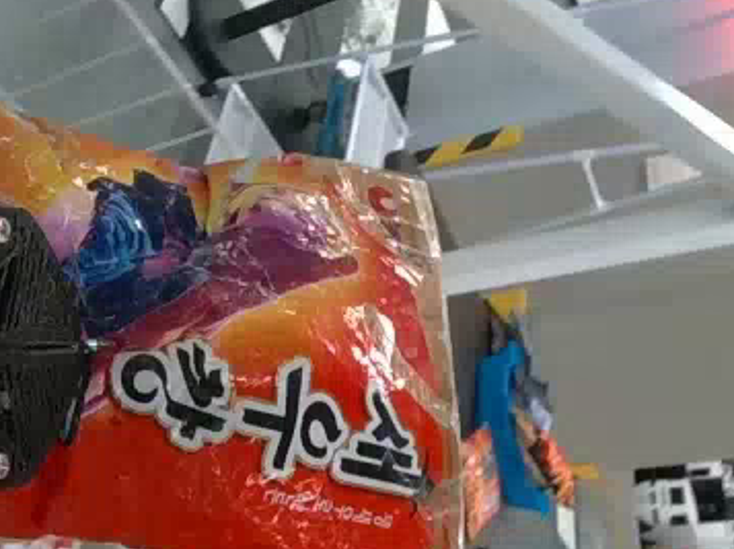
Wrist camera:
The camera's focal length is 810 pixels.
Q: For this image, determine the depth of the spot at pixel [582, 295]. Reply in plain English.
A: Estimated at 1.86 meters.
Q: Please estimate how far the spot at pixel [140, 5] lies from the spot at pixel [465, 445]. Reply in plain English.
A: 1.45 meters or so.
Q: Compared with the spot at pixel [593, 375], is the spot at pixel [482, 112] closer to the camera?
A: no
Q: Please verify whether the lens is less than 1.4 meters from the spot at pixel [140, 5].
A: no
Q: How far back from the lens is the spot at pixel [465, 445]? Reply in plain English.
A: That's 1.35 meters.
Q: Of the two, the spot at pixel [671, 428] and the spot at pixel [679, 229], which is closest to the camera? Reply in plain English.
A: Should be the spot at pixel [679, 229].
Q: I need the actual distance from the spot at pixel [679, 229] to the spot at pixel [593, 375], not the on-screen one. Reply in plain English.
A: My estimate is 1.75 meters.
